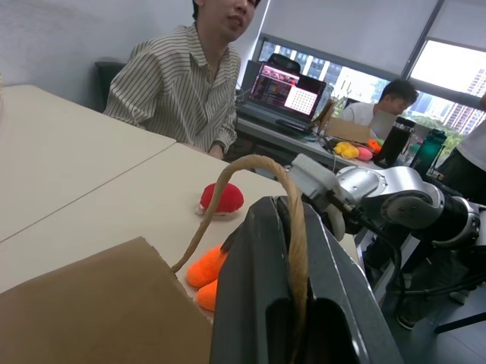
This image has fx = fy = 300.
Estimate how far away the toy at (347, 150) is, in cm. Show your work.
True size: about 9.5 cm
Endpoints: (336, 144), (357, 156)
Size in pixels = sqrt((357 - 336)^2 + (156 - 144)^2) = 24 px
Distance = focal length * true size / size in pixels = 300 * 9.5 / 24 = 118.8 cm
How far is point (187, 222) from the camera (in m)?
0.439
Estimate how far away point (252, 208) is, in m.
0.079
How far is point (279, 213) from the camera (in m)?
0.078
